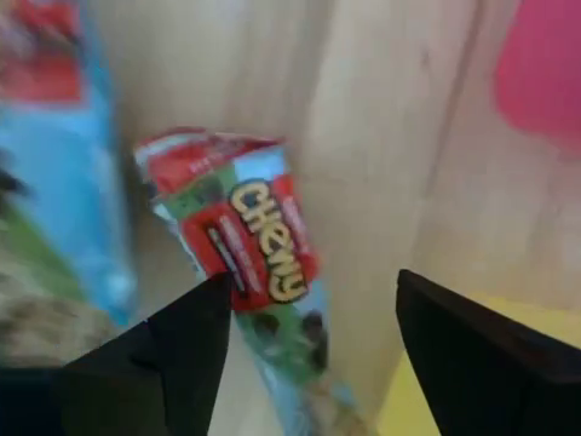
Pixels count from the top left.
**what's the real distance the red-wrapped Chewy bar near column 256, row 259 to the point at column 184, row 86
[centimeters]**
4.9 centimetres.

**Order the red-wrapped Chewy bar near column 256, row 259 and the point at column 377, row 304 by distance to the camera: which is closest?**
The red-wrapped Chewy bar near column 256, row 259.

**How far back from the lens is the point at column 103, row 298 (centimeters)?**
9.9 centimetres.

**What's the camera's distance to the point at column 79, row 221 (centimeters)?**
9.0 centimetres.

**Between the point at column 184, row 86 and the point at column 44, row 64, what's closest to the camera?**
The point at column 44, row 64.

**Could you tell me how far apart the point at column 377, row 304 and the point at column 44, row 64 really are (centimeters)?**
11.7 centimetres.

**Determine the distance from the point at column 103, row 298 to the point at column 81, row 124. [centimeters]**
4.4 centimetres.

